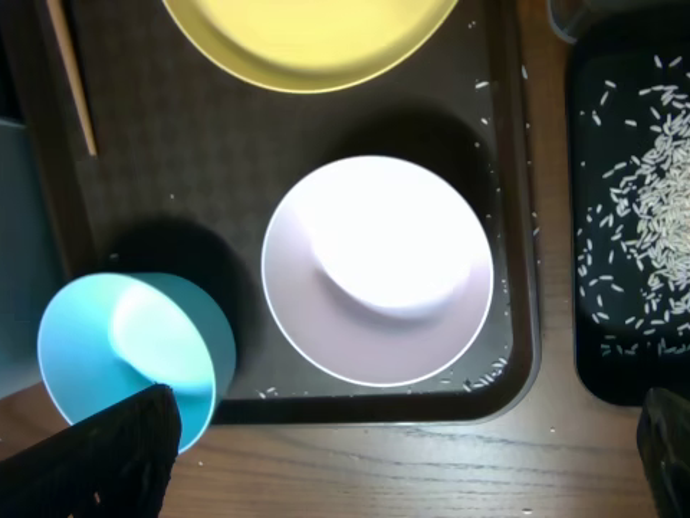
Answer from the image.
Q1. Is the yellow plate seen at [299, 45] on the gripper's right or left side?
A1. left

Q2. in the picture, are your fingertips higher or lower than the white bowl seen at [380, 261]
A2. Lower.

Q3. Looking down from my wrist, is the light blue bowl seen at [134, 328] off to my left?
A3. Yes.

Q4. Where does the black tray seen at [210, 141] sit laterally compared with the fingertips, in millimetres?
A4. 119 to the left

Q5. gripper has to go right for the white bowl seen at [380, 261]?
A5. No.

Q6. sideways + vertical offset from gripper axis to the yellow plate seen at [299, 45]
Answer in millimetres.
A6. 59 to the left, 71 up

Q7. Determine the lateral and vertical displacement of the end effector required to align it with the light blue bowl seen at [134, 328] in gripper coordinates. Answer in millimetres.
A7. 186 to the left, 107 down

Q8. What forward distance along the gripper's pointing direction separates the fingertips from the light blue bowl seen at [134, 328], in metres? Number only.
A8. 0.197

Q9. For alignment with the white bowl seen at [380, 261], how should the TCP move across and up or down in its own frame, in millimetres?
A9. 14 to the left, 46 down

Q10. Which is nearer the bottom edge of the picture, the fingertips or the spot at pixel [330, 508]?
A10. The spot at pixel [330, 508].

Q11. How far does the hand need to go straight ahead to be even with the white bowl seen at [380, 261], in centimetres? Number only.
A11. 18.0

